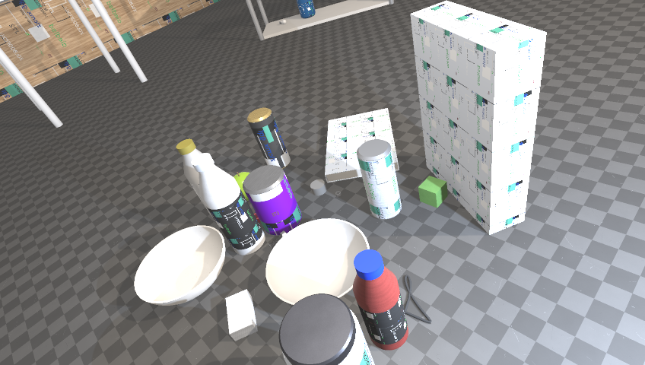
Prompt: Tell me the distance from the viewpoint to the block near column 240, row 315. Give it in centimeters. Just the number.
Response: 52.4

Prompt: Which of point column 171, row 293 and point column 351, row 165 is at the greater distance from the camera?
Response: point column 351, row 165

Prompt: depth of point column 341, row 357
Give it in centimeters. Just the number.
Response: 32.1

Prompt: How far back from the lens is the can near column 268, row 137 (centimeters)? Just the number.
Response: 75.6

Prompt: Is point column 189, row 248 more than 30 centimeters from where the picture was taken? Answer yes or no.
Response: Yes

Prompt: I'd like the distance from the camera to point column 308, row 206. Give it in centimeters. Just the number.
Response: 69.6

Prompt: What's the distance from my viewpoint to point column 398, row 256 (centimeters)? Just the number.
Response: 55.4

